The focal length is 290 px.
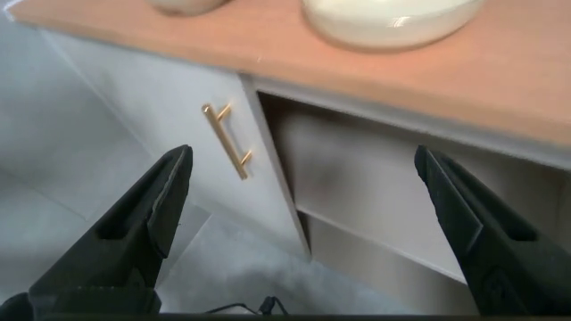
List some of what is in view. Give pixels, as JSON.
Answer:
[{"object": "shallow cream dish", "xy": [391, 18]}]

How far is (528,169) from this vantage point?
500 millimetres

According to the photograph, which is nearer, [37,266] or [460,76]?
[460,76]

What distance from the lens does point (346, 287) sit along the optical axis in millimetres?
843

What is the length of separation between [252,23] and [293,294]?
793 mm

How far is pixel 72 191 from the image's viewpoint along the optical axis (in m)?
0.623

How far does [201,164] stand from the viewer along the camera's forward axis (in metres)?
0.605

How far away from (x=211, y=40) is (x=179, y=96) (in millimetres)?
175

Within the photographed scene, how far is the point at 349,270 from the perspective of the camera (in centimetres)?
71.8

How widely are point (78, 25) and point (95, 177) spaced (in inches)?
16.72

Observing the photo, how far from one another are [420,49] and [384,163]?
0.374m

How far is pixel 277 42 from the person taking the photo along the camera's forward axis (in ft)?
0.798

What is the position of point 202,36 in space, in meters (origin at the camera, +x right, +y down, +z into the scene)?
(-0.075, -0.114, 0.268)

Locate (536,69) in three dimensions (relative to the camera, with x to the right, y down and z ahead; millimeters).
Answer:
(160, -57, 183)

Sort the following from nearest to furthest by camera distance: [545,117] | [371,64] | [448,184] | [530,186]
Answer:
[448,184]
[545,117]
[371,64]
[530,186]

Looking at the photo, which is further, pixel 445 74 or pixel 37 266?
pixel 37 266

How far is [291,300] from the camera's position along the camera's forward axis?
0.853 meters

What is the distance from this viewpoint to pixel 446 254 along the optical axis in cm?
44.8
